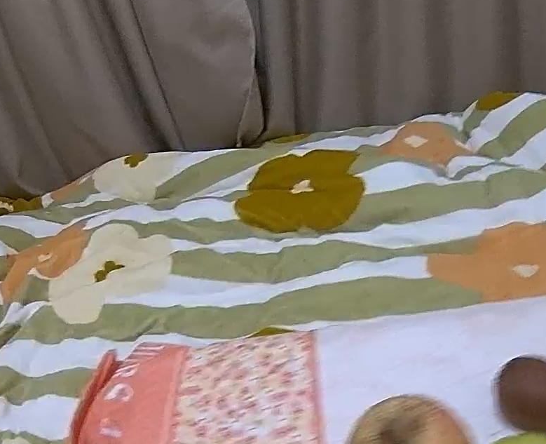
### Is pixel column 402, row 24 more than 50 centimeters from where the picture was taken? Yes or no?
yes

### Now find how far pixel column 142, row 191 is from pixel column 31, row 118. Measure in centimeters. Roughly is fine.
46 centimeters

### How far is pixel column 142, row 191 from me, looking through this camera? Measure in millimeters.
1238 millimeters

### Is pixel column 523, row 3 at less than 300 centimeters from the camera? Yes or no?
yes

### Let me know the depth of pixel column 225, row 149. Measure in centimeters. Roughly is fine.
129 centimeters

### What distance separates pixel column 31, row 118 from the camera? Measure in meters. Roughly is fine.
1.36 meters

